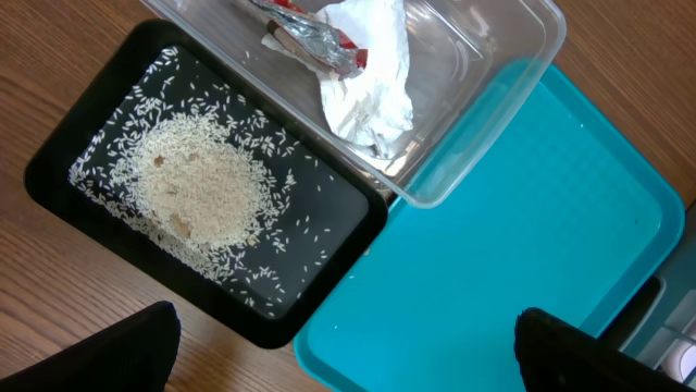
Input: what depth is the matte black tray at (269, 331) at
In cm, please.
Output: 37.0
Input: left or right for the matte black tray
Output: left
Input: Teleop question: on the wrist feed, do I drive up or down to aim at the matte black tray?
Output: down
